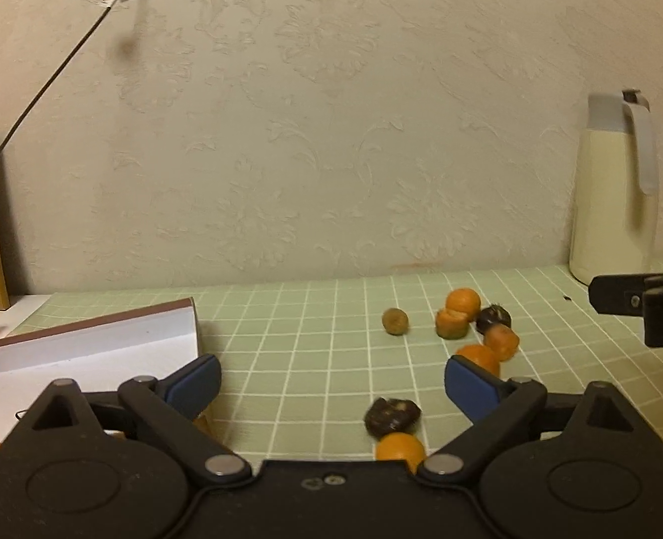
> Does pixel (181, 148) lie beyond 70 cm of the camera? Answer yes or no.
no
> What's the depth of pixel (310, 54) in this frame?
It's about 44.7 cm away.
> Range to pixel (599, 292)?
Approximately 14.5 cm.
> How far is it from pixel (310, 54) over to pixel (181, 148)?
That's roughly 23.1 cm.
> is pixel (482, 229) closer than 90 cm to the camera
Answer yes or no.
yes
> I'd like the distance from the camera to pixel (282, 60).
It's roughly 45.1 cm from the lens.
